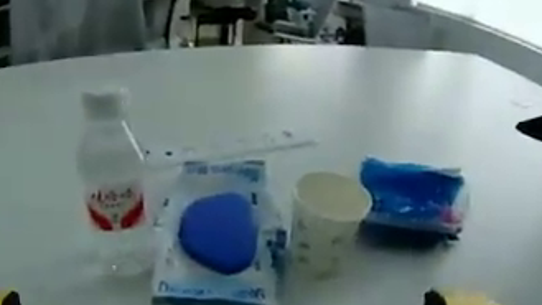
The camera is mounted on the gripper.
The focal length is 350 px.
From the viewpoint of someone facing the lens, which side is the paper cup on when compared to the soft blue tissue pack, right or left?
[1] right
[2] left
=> [1]
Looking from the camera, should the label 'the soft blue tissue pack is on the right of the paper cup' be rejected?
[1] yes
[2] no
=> [2]
